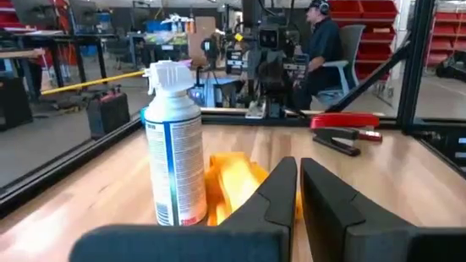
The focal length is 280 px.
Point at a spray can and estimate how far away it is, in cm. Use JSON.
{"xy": [172, 112], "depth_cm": 31.2}
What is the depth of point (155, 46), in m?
4.091
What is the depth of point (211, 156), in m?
0.401
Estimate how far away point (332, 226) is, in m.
0.065
